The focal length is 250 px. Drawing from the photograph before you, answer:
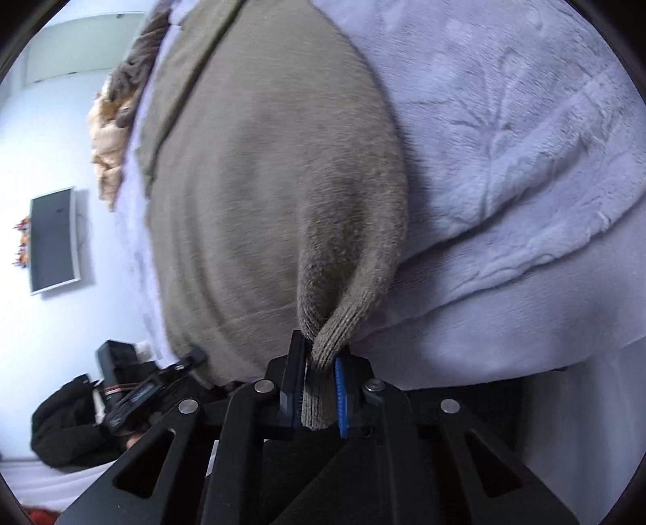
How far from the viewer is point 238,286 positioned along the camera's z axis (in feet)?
0.553

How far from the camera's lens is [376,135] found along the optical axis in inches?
3.46

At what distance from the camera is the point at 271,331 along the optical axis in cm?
16.5

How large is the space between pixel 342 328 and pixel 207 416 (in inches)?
2.38

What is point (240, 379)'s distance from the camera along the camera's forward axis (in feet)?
0.742

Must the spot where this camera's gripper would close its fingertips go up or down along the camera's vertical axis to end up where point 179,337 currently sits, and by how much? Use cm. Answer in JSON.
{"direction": "down", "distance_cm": 4.8}

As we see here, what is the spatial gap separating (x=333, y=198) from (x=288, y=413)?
0.080 m

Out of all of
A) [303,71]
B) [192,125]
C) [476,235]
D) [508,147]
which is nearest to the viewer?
[508,147]

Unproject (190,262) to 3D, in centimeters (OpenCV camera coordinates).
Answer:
(-11.9, -1.0, 21.2)

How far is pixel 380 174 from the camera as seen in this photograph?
89mm

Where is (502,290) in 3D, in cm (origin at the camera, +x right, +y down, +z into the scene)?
(7.5, 0.7, 8.0)

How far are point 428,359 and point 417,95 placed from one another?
12.1cm

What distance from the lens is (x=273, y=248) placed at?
13.9cm

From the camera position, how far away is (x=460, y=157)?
0.249ft

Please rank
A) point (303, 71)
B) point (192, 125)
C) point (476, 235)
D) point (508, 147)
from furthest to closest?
1. point (192, 125)
2. point (303, 71)
3. point (476, 235)
4. point (508, 147)

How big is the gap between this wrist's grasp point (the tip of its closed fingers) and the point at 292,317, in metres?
0.029

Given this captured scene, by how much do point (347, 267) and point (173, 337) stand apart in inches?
12.00

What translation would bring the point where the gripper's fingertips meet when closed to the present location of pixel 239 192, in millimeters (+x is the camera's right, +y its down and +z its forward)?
(-51, -88, 18)

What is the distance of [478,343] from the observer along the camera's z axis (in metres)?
0.089

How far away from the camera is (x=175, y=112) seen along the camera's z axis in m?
0.214

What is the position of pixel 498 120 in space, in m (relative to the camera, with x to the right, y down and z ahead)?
(0.067, -0.057, 0.060)

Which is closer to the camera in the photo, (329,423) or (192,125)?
(329,423)

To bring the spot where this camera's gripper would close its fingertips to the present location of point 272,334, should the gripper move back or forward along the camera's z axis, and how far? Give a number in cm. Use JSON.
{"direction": "forward", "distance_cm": 3.6}

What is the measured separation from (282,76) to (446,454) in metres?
0.186

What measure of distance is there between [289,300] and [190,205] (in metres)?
0.134

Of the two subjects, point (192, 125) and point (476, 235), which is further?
point (192, 125)
